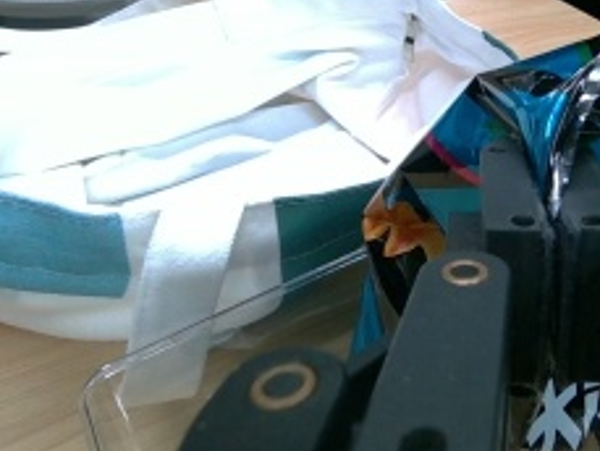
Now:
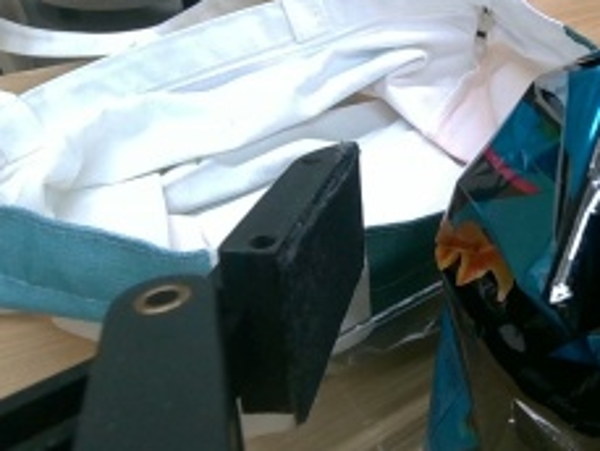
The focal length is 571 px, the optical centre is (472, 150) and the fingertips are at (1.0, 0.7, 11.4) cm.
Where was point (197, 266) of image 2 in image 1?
[108, 228]
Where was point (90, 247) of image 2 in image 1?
out of view
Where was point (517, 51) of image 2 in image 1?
[443, 57]
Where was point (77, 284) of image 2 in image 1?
out of view
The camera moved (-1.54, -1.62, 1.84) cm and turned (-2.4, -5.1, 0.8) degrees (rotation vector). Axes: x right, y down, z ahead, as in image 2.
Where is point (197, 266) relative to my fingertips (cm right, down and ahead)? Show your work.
Match in image 1: (108, 228)
Lens distortion: small
With the camera's turn undone = (108, 228) rotated by (2.4, 5.1, -0.8) degrees = (178, 205)
Parallax in y = 205 - 266 = -61 px
Pixels from centre = 205 - 150 = 55 px
Depth = (focal length * move down - pixels from centre * move ahead) / parallax = (571 * (-1.62) - 55 * 1.84) / (-61) = (-925.02 - 101.2) / (-61) = -1026.22 / (-61) = 16.8 cm
Right of the camera = (x - centre x) * depth / focal length = (197 - 472) * 16.8 / 571 = -8.1 cm
Down from the camera = (y - centre y) * depth / focal length = (266 - 150) * 16.8 / 571 = 3.4 cm
Offset = (right, down, depth) - fingertips = (-8.1, 3.4, 16.8) - (1.0, 0.7, 11.4) = (-9.1, 2.7, 5.4) cm
Between the fingers? no
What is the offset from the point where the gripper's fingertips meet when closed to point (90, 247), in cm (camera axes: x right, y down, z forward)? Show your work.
Match in image 1: out of view, so can't triangulate
Estimated depth: about 16.9 cm
Right of the camera = (x - centre x) * depth / focal length = (90 - 472) * 16.9 / 571 = -11.3 cm
Down from the camera = (y - centre y) * depth / focal length = (247 - 150) * 16.9 / 571 = 2.9 cm
Offset = (right, down, depth) - fingertips = (-11.3, 2.9, 16.9) - (1.0, 0.7, 11.4) = (-12.3, 2.2, 5.5) cm
Between the fingers? no
